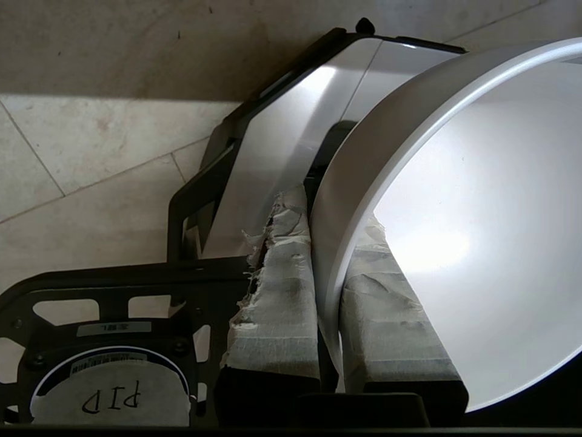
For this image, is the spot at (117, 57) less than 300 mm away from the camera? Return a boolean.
False
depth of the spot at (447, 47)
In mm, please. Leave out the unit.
441
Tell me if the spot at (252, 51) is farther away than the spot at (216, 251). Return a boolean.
True
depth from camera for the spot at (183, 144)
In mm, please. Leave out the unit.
649
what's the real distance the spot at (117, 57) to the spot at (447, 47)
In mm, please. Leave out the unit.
444
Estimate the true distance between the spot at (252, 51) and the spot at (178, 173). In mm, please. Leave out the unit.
230
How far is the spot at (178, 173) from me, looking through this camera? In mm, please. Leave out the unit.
667
